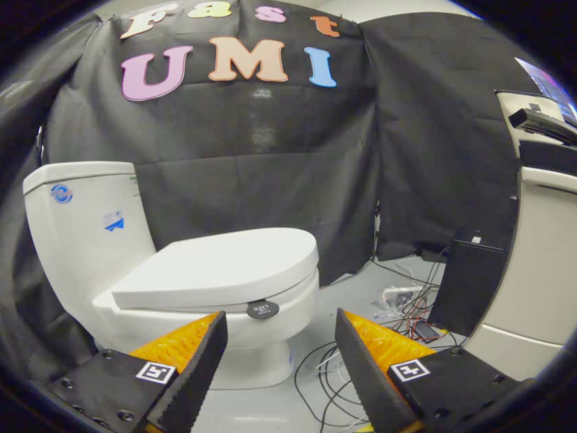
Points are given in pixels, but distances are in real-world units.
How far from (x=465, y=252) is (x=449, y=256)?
0.184ft

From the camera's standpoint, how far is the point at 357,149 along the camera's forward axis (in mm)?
1048

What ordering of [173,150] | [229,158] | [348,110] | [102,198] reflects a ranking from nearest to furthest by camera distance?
[102,198] → [173,150] → [229,158] → [348,110]

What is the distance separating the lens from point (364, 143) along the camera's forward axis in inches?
41.64

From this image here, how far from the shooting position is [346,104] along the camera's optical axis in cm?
98.3

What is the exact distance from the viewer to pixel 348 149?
1039 mm

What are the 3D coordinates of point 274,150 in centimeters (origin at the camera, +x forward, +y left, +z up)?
(87.7, 5.6, 31.1)

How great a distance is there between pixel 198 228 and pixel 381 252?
1.037 meters

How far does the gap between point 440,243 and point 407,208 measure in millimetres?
321

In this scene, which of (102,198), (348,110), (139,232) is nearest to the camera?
(102,198)

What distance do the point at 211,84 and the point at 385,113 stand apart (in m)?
0.958

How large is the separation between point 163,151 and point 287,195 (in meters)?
0.530

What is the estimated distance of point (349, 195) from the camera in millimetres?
1022

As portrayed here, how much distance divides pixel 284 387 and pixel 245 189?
764 millimetres

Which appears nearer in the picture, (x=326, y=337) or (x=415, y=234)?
(x=326, y=337)

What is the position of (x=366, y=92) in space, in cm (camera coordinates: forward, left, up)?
(103.5, -44.2, 82.0)

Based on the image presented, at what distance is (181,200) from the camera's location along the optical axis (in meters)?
0.727

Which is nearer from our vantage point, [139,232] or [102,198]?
[102,198]

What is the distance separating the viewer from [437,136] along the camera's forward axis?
96.2cm

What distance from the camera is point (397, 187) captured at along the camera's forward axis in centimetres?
115.4

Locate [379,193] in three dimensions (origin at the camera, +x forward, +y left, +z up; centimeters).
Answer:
(120.3, -52.0, 15.3)

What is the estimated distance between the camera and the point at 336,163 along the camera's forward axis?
1017 millimetres

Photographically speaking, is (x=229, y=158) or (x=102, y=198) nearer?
(x=102, y=198)
